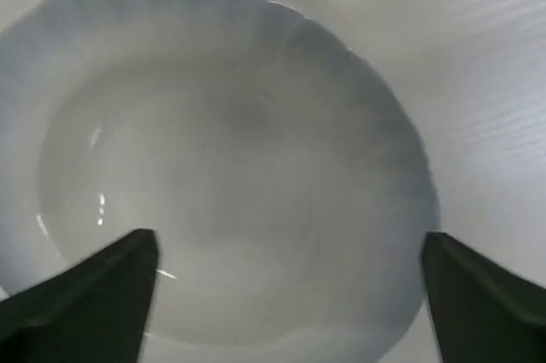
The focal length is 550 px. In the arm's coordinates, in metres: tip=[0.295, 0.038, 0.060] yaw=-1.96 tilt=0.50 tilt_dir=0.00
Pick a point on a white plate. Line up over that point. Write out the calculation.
White plate: at (174, 104)
Where the gripper would land: (324, 147)
Error right in the image: about -0.060 m
Error up in the image: about 0.015 m
Image right, in the arm's axes = (cos(yaw), sin(yaw)) = (cos(-1.96), sin(-1.96)) = (-0.379, -0.925)
Image up, in the arm's axes = (-sin(yaw), cos(yaw)) = (0.925, -0.379)
Move = error right * image right + error up * image up = -0.060 * (-0.379, -0.925) + 0.015 * (0.925, -0.379) = (0.037, 0.050) m
Target = tip + move = (0.295, 0.038) + (0.037, 0.050) = (0.332, 0.088) m
Distance to move = sqrt(0.037^2 + 0.050^2) = 0.062 m
Lined up before the move (within 0.02 m)? 0.062 >= 0.02, so no
